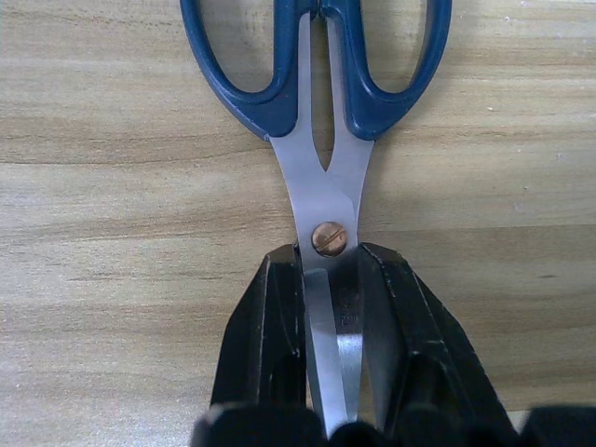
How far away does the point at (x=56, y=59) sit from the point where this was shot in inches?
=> around 4.2 inches
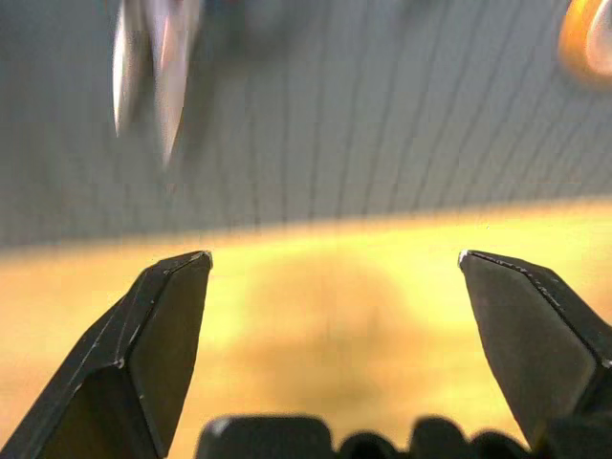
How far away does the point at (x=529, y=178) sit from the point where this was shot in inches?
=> around 12.6 inches
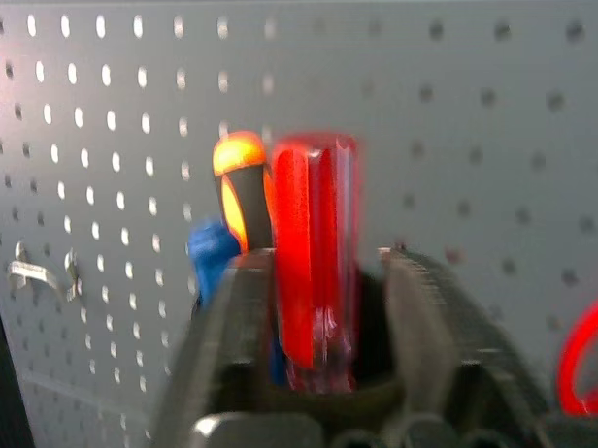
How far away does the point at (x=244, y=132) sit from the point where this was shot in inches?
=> around 7.4 inches
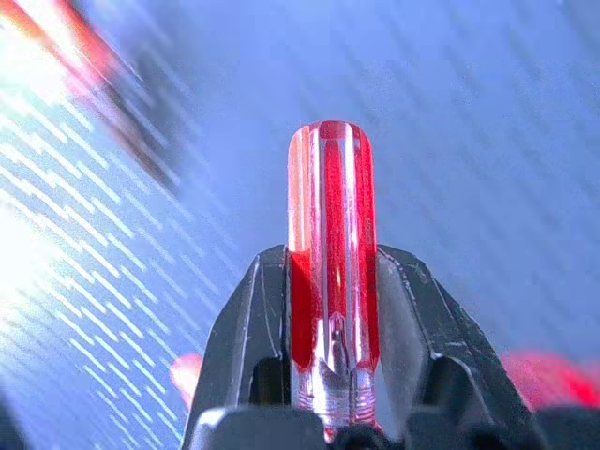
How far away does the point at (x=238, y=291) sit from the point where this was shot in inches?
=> around 3.3 inches
